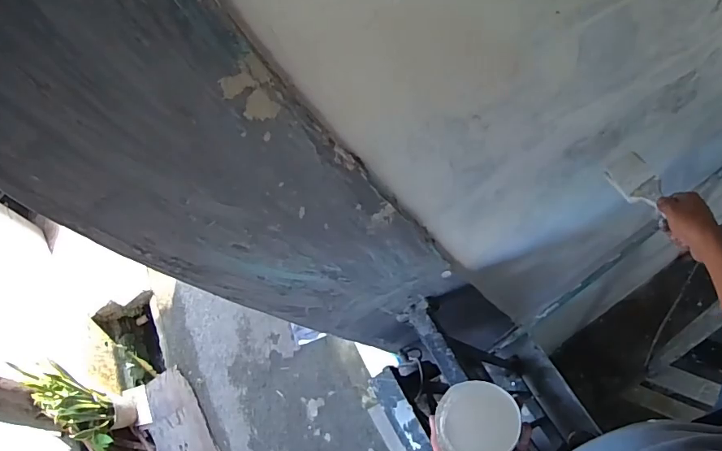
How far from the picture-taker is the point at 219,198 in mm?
411

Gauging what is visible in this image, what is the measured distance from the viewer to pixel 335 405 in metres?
2.261

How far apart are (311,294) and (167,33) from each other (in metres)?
0.398

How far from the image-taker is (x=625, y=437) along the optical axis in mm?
396

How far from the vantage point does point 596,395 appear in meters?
1.758

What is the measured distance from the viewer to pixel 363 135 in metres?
0.449

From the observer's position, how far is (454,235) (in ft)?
2.314

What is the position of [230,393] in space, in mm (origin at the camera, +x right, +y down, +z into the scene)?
(-718, 844, 2415)

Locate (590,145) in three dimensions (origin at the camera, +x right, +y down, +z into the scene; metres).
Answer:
(0.334, -0.116, 0.670)

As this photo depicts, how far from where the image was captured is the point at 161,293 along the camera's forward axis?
271.2cm

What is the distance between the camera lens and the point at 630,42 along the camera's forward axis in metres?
0.499

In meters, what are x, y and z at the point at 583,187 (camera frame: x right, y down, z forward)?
(0.373, -0.062, 0.779)

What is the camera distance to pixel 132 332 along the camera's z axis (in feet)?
9.247
